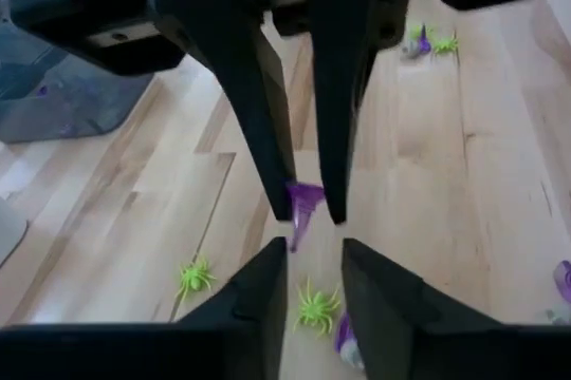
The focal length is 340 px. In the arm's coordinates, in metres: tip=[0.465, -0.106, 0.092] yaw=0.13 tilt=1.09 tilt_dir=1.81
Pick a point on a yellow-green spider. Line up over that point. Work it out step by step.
Yellow-green spider: pixel (317, 306)
Spot straight below the gripper: (339, 345)
Gap right in the picture ≈ -0.010 m
Gap up in the picture ≈ 0.022 m
Picture right, in the arm's axes = (cos(yaw), sin(yaw)) = (cos(0.13), sin(0.13)) = (0.992, 0.130)
Picture up, in the arm's axes = (-sin(yaw), cos(yaw)) = (-0.130, 0.992)
Move = gap right × picture right + gap up × picture up = -0.010 × (0.992, 0.130) + 0.022 × (-0.130, 0.992) = (-0.013, 0.021) m
New position = tip + move = (0.465, -0.106) + (-0.013, 0.021) = (0.452, -0.085) m
Distance to move = √((-0.013)² + 0.021²) = 0.025 m
Already lined up (within 0.02 m)? 0.025 ≥ 0.02, so no
